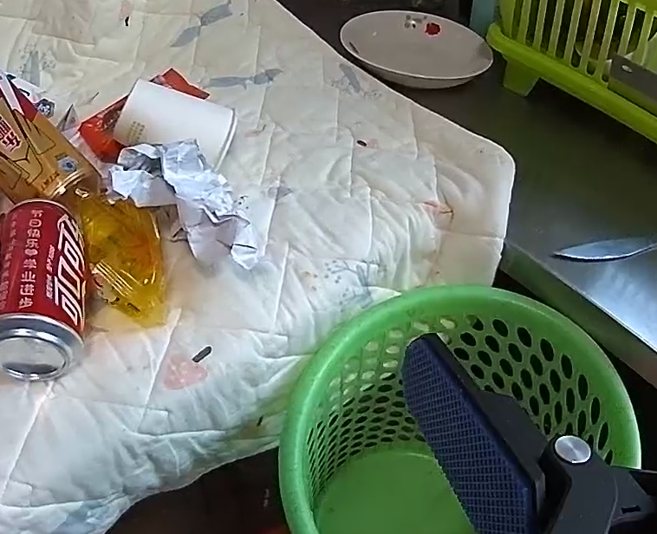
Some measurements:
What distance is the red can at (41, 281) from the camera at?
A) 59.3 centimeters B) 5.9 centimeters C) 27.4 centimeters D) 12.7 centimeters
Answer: C
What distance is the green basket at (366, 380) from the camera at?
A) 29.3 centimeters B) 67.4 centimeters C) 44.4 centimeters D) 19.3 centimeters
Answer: C
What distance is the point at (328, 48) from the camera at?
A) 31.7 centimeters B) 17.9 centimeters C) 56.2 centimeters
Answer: C
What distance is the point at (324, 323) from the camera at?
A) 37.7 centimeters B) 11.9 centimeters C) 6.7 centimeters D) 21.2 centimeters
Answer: A
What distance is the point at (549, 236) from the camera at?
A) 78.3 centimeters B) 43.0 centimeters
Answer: B
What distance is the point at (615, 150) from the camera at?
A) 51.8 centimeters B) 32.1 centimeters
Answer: A
